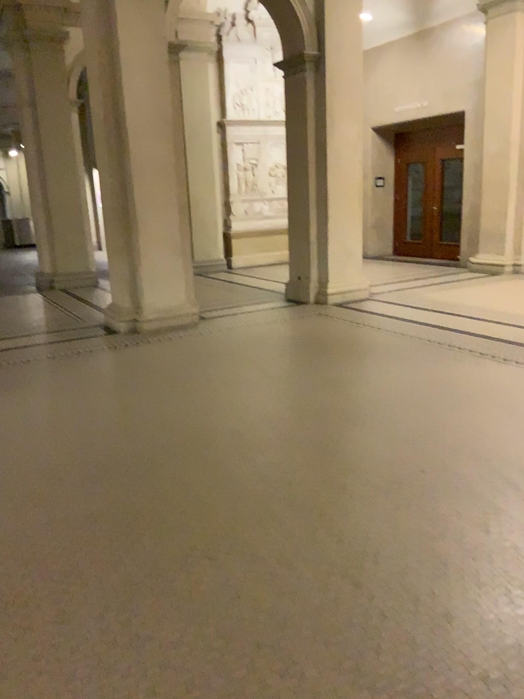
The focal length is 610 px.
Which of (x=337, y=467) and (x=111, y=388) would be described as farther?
(x=111, y=388)

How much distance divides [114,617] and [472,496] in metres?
1.75

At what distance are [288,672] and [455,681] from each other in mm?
512

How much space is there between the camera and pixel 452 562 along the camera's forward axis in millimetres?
2472

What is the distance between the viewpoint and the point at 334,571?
2.45 metres

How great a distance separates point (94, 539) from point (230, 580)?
704 mm

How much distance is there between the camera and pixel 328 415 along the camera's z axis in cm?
415

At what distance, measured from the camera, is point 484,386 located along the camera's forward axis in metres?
4.59

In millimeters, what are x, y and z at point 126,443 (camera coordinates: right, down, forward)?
(-835, 582, 3774)

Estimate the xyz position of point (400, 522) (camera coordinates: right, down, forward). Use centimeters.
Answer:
(63, 78, 278)

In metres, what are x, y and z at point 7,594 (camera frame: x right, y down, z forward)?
(-0.99, 0.95, 2.39)

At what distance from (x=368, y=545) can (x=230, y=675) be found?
893 mm

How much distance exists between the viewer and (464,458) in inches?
134

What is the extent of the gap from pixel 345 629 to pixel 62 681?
942mm

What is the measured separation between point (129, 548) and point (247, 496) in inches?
26.0

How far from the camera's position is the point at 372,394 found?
177 inches

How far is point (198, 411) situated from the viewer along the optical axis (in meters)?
4.27

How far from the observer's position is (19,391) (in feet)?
16.0

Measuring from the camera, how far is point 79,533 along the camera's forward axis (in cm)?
279
